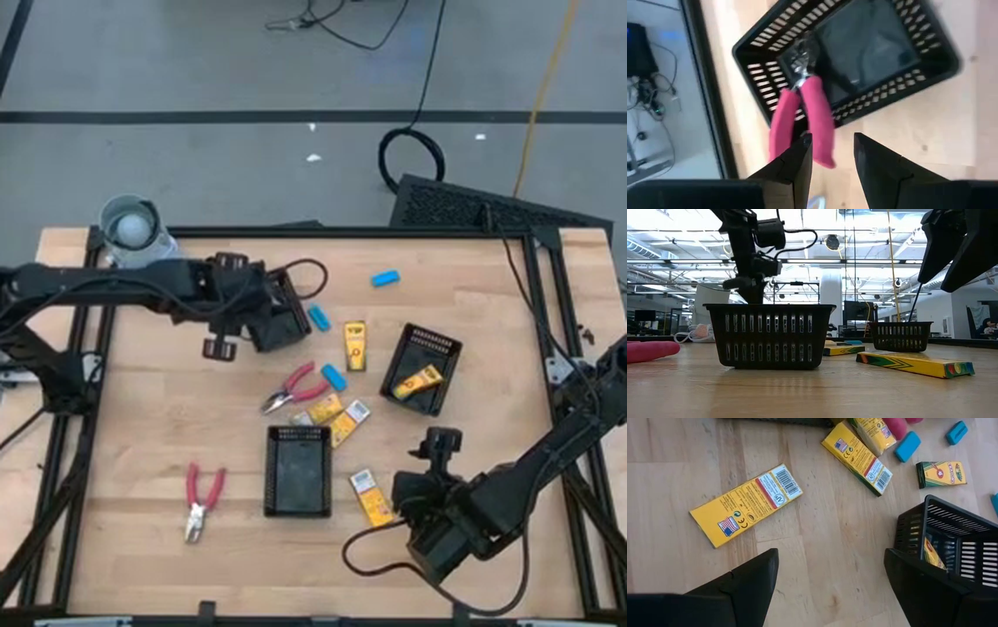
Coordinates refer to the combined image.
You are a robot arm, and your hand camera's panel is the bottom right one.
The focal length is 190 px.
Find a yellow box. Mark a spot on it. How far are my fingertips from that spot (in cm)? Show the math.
Where the fingertips would meet: pixel (833, 555), depth ≈ 10.9 cm
Yellow box: pixel (745, 505), depth ≈ 17.3 cm
Ahead = object depth − fingertip depth = 17.3 − 10.9 = 6.4 cm
Right of the fingertips ≈ -7.4 cm
Down from the fingertips ≈ -3.5 cm
Total distance = √(ahead² + right² + down²) = √(6.4² + (-7.4)² + (-3.5)²) = 10.4 cm
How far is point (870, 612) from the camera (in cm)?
22.9
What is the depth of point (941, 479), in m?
0.29
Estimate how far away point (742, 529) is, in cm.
17.0
